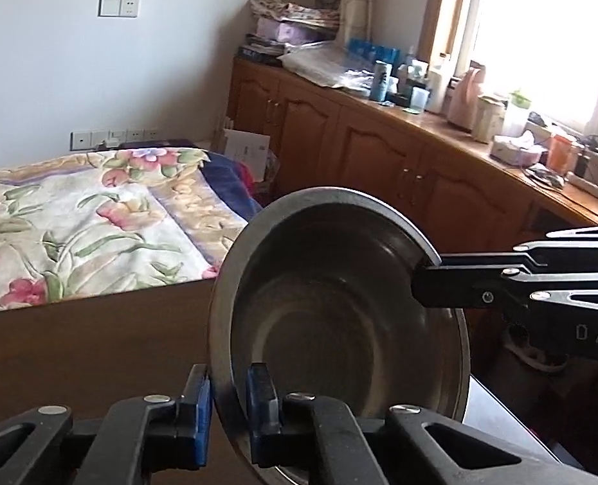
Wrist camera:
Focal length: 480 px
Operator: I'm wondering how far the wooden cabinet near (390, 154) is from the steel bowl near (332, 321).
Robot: roughly 138.3cm
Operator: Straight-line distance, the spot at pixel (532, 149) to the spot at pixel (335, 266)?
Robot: roughly 134.0cm
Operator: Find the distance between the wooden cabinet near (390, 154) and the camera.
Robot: roughly 152.6cm
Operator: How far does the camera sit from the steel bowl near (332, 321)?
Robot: roughly 21.1cm
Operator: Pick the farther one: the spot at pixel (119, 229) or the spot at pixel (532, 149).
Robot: the spot at pixel (532, 149)
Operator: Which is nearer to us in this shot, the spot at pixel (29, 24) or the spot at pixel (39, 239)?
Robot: the spot at pixel (39, 239)
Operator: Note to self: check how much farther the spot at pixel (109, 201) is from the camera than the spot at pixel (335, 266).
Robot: roughly 88.1cm
